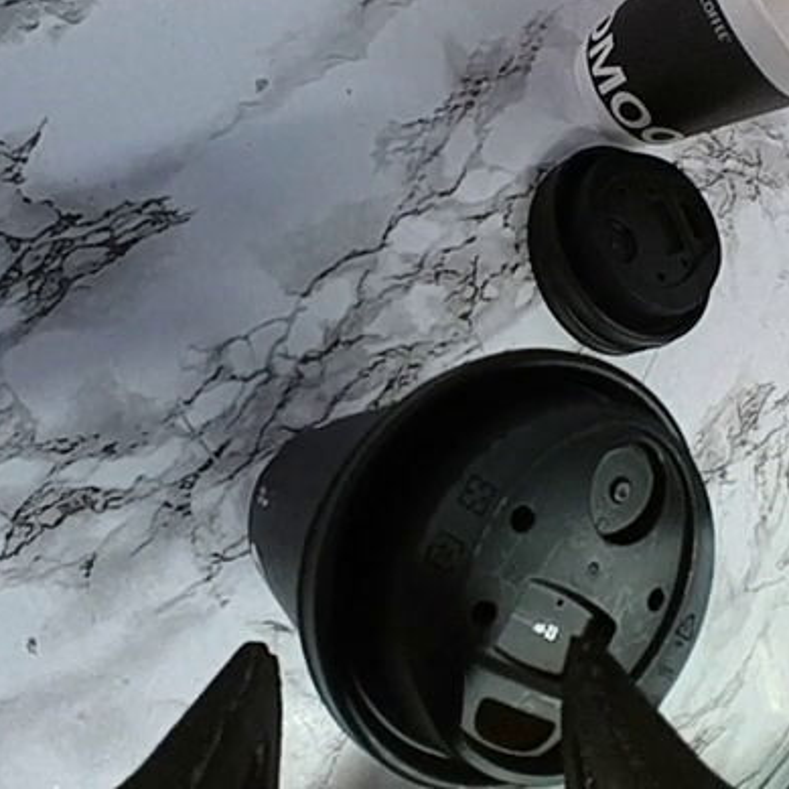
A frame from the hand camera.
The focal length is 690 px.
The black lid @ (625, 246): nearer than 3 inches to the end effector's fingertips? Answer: no
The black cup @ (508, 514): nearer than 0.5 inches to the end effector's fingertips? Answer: no
